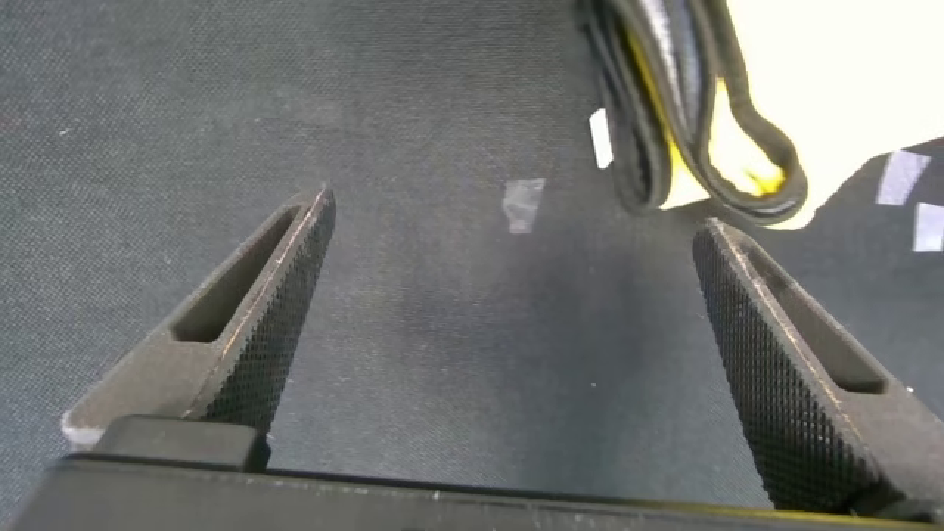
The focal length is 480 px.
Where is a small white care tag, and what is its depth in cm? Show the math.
Position in the image: (598, 118)
Edges: (596, 110), (605, 167)
Size in pixels = sqrt((605 - 596)^2 + (167 - 110)^2) = 58 px
True size: about 2.7 cm
Distance from the camera = focal length * true size / size in pixels = 480 * 2.7 / 58 = 22.3 cm
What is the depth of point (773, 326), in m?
0.088
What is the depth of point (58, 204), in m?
0.194
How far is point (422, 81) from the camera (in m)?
0.209
